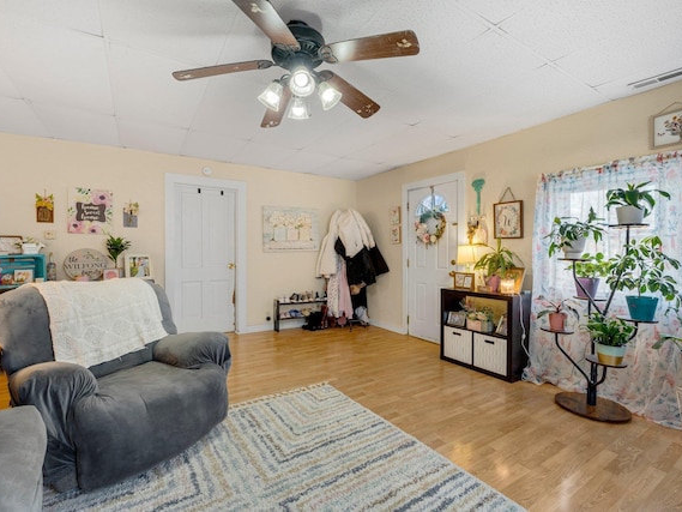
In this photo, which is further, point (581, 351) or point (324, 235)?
point (324, 235)

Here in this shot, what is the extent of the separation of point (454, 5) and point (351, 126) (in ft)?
5.06

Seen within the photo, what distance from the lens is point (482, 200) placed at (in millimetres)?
3555

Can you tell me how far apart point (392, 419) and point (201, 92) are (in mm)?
2690

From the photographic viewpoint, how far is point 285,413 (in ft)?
7.50

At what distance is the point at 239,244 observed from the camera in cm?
443

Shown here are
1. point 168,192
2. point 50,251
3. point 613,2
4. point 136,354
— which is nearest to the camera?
point 613,2

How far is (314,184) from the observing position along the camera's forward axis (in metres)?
5.01

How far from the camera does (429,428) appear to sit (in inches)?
84.6

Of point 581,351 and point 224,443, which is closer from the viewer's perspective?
point 224,443

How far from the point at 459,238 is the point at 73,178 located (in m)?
4.28

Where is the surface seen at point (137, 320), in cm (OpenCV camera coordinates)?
(-132, 42, 208)

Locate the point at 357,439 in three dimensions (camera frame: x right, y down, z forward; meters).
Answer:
(0.10, 1.11, 2.00)

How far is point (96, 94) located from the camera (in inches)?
92.8

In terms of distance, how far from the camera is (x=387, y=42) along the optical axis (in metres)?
1.41

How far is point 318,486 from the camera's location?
160cm

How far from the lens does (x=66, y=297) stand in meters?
1.83

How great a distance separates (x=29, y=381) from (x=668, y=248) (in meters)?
3.78

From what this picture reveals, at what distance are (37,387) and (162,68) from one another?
6.24 feet

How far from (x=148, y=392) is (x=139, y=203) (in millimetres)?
2879

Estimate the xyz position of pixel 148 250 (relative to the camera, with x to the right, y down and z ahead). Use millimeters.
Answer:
(-2311, -72, 3850)

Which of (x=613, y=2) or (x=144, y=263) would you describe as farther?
(x=144, y=263)

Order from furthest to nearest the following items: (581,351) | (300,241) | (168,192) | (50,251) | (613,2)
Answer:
(300,241) > (168,192) > (50,251) > (581,351) > (613,2)
